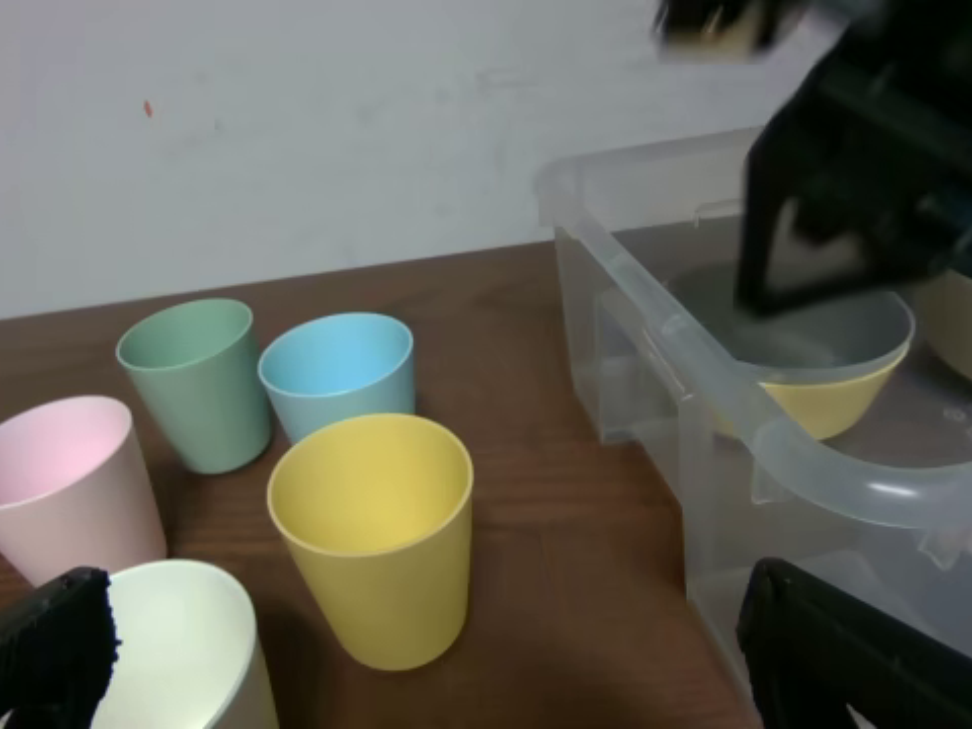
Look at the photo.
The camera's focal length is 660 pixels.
Input: how far is the yellow cup located at (x=371, y=484) off the gripper centerline, left or right in m? A rough figure will do.
Output: Best guess: 0.02 m to the left.
Input: How far in front of the end effector tip, along its axis, is the yellow cup located at (x=371, y=484) in m? A rough figure will do.
Output: Still 0.16 m.
